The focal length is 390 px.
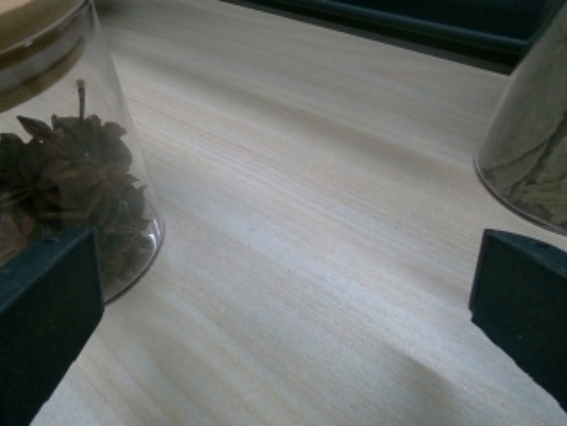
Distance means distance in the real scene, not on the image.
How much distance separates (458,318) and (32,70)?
125mm

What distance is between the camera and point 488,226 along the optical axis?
0.142m

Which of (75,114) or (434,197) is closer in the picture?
(75,114)

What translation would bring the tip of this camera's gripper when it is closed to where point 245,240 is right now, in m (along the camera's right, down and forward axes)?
(-0.013, 0.003, 0.024)

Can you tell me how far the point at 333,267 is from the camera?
13.0 cm

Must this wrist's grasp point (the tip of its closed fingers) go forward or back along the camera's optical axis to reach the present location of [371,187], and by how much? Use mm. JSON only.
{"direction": "forward", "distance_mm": 42}

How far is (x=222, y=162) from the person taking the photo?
16.4 cm

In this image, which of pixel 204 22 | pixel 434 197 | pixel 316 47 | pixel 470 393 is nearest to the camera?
pixel 470 393

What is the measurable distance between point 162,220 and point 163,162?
0.125 ft

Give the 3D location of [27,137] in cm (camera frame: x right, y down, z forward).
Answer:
(-5.3, -1.6, 7.5)

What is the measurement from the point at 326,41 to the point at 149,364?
0.685ft

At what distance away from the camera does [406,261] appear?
132mm

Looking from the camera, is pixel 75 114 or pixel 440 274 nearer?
pixel 75 114

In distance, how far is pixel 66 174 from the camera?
0.085 m

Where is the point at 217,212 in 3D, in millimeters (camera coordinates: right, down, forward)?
(-26, 0, 145)

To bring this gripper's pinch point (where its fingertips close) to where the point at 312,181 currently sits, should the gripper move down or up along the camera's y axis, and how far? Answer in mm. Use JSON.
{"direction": "up", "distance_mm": 19}

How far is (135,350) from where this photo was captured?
0.109 meters

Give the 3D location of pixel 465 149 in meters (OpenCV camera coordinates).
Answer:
(0.077, -0.027, 0.170)

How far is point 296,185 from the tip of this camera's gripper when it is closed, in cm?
4.7

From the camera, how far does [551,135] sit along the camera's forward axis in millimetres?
126

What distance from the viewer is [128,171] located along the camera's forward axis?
10.4cm

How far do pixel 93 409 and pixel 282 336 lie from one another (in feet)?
0.181

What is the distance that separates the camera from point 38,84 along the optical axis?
0.071 m

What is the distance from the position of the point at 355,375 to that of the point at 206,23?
0.793 ft

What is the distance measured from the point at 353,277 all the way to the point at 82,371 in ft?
0.283

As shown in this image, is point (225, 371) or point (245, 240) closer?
point (225, 371)

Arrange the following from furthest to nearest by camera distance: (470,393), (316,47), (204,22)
(204,22)
(316,47)
(470,393)
